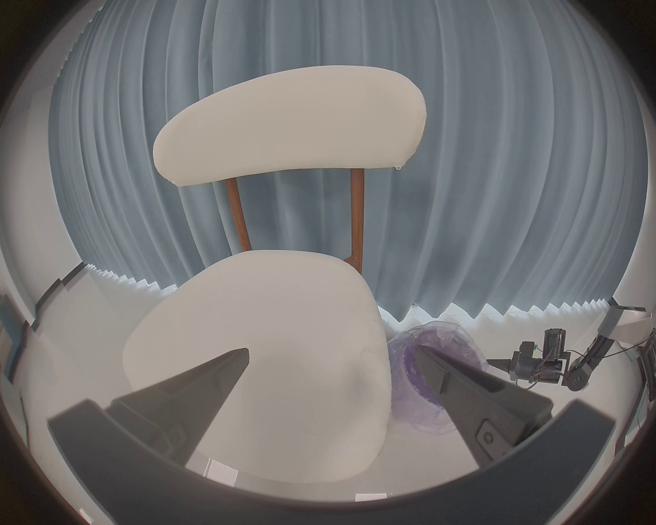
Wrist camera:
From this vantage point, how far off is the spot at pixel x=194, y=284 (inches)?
11.4 in
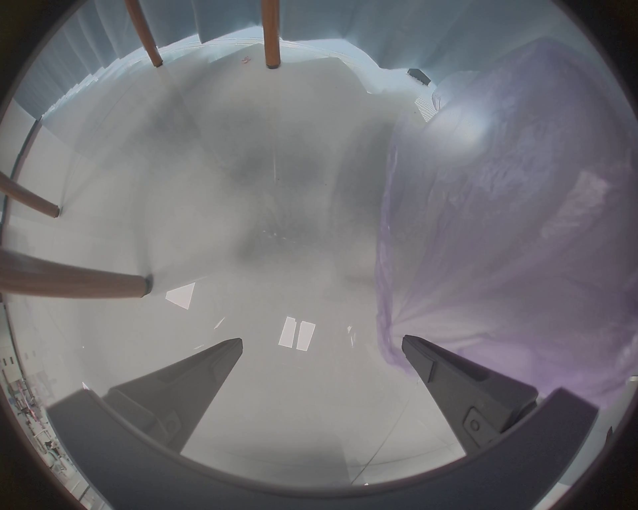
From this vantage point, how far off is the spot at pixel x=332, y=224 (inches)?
7.9 in
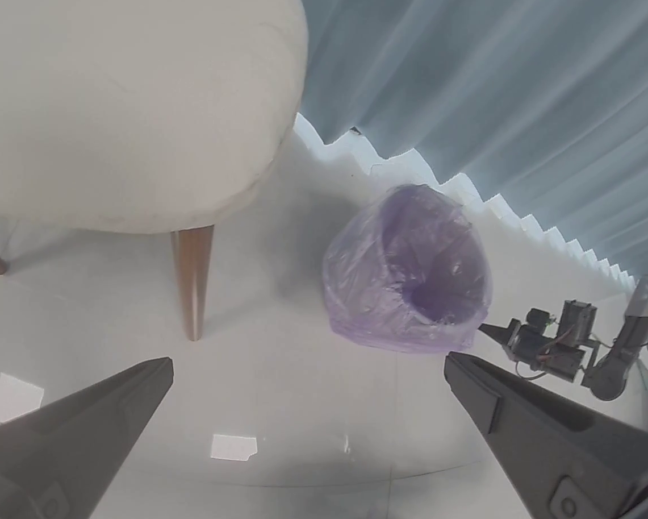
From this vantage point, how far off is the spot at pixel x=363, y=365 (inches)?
22.8 in
